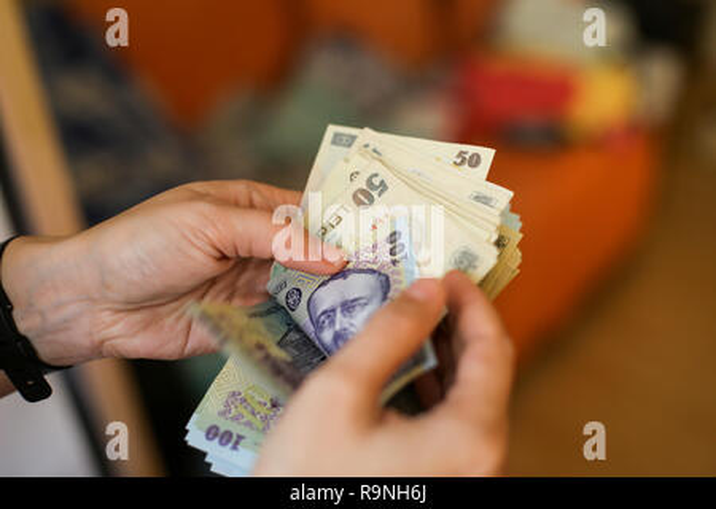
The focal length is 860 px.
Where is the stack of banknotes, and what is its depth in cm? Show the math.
Pixel: (384, 256)
Edges: (186, 441), (479, 148)
Apparent size = √((479 - 186)² + (441 - 148)²) = 414 px
Real size ≈ 18.0 cm
Depth = focal length × real size / apparent size = 860 × 18.0 / 414 = 37.4 cm
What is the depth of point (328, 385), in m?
0.30
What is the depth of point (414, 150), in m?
0.39
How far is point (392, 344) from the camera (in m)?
0.30
